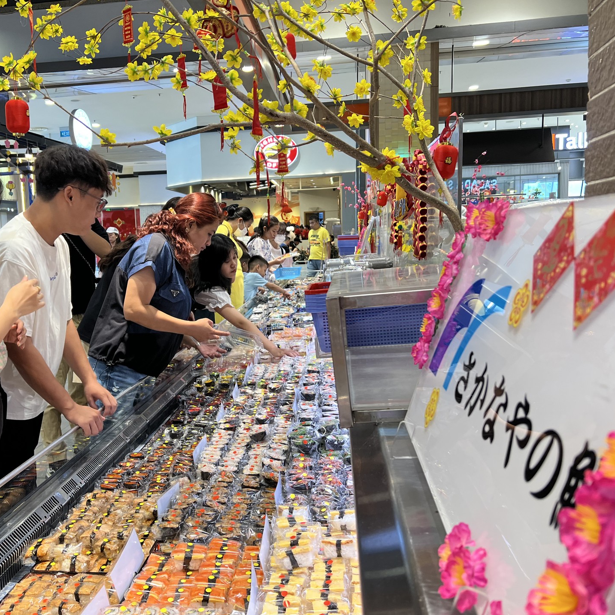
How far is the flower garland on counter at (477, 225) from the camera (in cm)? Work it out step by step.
Endpoints: (491, 201), (420, 368)
Physical size ≈ 38.5 cm
Size in pixels = √((491 - 420)² + (368 - 201)²) = 181 px
Focal length ≈ 580 px
Depth = focal length · physical size / size in pixels = 580 · 38.5 / 181 = 123.4 cm
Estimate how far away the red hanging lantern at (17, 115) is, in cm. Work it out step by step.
Endpoints: (16, 97), (18, 134)
Physical size ≈ 19.5 cm
Size in pixels = √((18 - 16)² + (134 - 97)²) = 37 px
Depth = focal length · physical size / size in pixels = 580 · 19.5 / 37 = 305.7 cm
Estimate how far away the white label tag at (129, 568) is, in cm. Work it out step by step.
Endpoints: (134, 527), (120, 600)
Physical size ≈ 17.5 cm
Size in pixels = √((134 - 120)² + (600 - 527)²) = 74 px
Depth = focal length · physical size / size in pixels = 580 · 17.5 / 74 = 137.2 cm
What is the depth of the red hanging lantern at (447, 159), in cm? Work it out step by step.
Endpoints: (445, 144), (445, 179)
Physical size ≈ 14.0 cm
Size in pixels = 179 - 144 = 35 px
Depth = focal length · physical size / size in pixels = 580 · 14.0 / 35 = 232.0 cm
